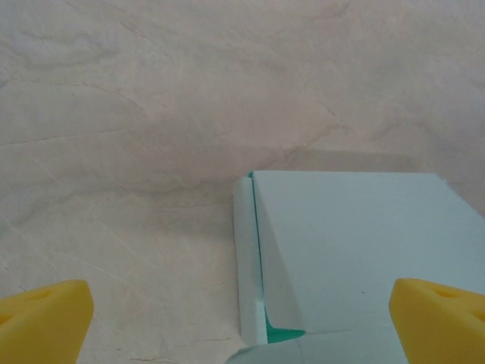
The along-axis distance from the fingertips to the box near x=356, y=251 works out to 5.4 cm.
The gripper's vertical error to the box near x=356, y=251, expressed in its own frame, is 2.7 cm down.
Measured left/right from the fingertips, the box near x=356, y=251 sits 6.1 cm to the right.
